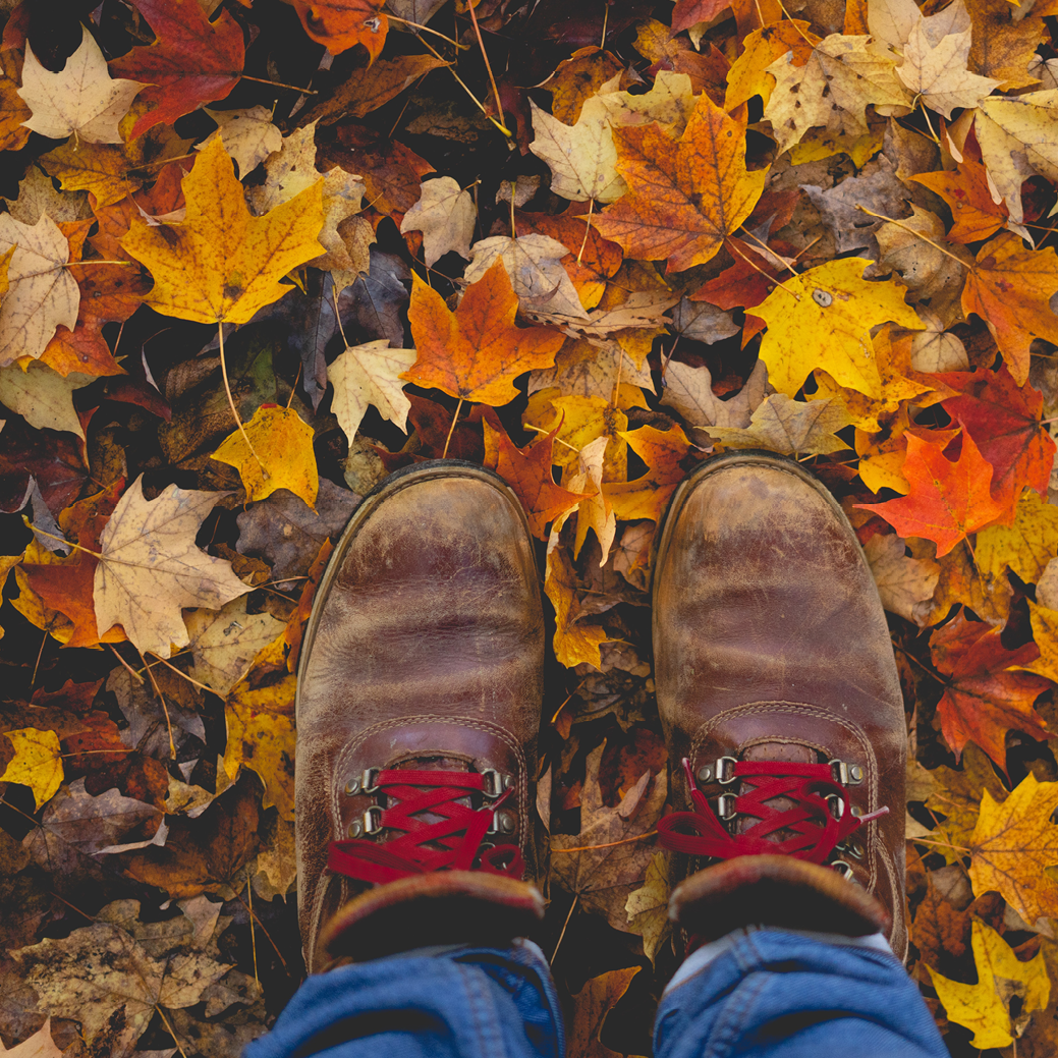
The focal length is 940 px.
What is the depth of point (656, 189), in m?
0.416
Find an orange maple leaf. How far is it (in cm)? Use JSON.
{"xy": [682, 189], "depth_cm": 41.6}
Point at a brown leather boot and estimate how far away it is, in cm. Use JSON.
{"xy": [420, 723], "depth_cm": 44.9}
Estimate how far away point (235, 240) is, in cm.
40.7
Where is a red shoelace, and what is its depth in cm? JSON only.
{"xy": [773, 823], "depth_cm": 41.6}
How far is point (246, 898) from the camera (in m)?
0.476
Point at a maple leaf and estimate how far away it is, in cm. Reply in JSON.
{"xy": [223, 247], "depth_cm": 40.7}
